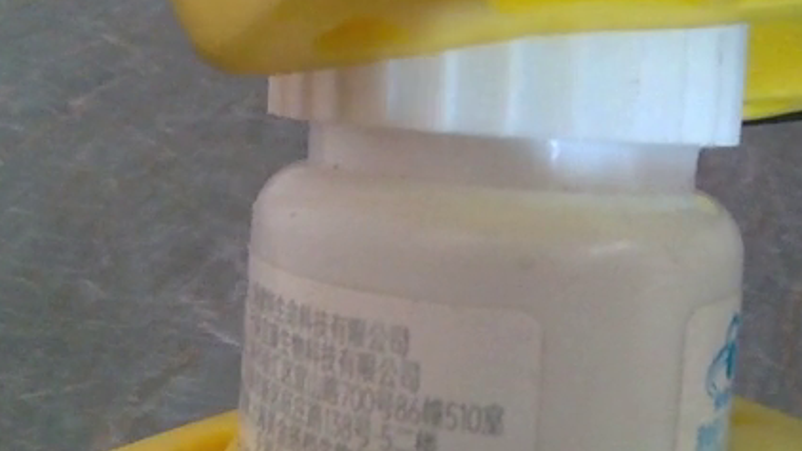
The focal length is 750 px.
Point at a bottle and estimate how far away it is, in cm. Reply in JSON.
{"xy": [489, 341], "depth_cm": 5.2}
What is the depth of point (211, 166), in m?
0.382
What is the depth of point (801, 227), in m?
0.389
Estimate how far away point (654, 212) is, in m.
0.056
